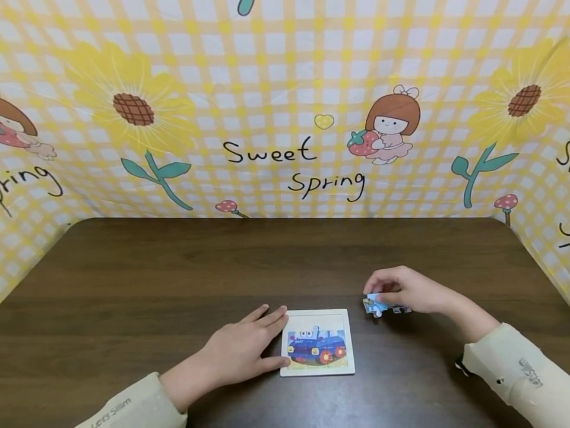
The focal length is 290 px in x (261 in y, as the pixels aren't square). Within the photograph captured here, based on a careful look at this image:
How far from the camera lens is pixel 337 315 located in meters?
0.49

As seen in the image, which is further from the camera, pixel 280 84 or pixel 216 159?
pixel 216 159

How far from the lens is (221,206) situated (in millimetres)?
658

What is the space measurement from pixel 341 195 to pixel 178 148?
1.083 feet

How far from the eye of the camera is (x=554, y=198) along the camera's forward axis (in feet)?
1.61

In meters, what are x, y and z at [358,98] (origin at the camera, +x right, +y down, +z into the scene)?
(0.115, -0.200, 0.443)

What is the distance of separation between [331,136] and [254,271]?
0.32m

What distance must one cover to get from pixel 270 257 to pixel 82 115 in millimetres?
412

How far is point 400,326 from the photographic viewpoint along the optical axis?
45.9cm

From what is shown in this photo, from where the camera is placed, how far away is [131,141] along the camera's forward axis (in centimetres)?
52.4

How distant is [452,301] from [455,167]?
12.52 inches

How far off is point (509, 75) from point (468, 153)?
0.15 metres

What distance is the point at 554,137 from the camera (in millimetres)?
481

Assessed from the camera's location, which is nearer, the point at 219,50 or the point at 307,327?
the point at 219,50

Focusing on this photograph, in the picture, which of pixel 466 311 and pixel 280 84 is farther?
pixel 280 84

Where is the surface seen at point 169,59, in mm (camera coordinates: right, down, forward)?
(-149, -223, 396)

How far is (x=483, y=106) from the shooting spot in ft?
1.47

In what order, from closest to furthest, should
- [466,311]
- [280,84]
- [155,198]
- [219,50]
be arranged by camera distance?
[466,311], [219,50], [280,84], [155,198]

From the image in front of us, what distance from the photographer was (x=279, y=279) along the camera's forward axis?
0.55m

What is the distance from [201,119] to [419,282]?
42.7 centimetres

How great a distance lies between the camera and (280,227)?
0.67 metres

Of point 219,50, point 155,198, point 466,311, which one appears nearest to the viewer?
point 466,311

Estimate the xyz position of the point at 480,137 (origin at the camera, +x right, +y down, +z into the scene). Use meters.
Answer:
(0.355, -0.154, 0.493)
